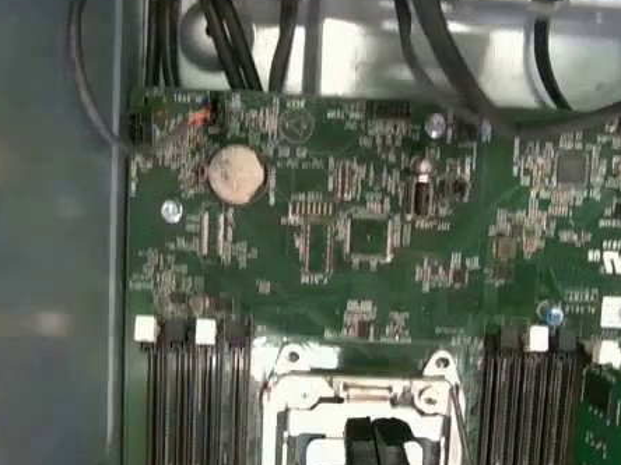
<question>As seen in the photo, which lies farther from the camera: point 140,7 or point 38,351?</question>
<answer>point 140,7</answer>
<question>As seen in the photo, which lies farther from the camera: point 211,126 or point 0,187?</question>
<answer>point 211,126</answer>
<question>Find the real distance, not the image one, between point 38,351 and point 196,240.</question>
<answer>6.8 centimetres</answer>
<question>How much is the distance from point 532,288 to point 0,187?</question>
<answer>17.4 centimetres</answer>
